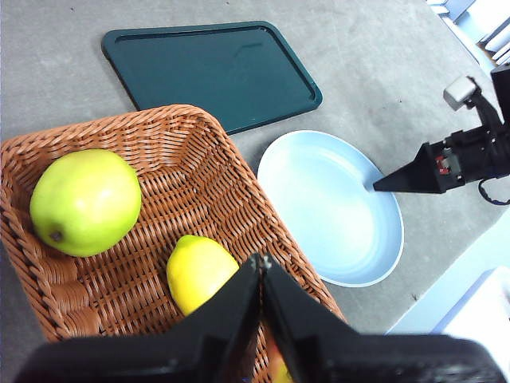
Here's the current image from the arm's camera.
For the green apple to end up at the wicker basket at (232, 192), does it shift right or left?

right

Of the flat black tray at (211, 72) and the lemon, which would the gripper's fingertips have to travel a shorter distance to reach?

the lemon

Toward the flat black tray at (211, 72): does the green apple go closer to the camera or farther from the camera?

farther

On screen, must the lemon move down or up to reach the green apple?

up

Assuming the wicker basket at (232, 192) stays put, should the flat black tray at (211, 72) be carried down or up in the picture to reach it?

down

